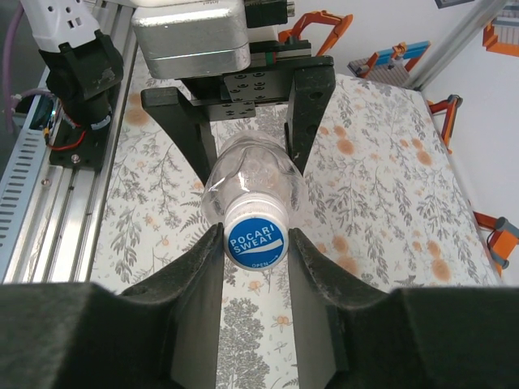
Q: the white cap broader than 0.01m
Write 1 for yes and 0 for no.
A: 1
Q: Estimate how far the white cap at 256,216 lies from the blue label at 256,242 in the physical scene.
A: 0.012m
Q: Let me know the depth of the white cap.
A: 0.135m
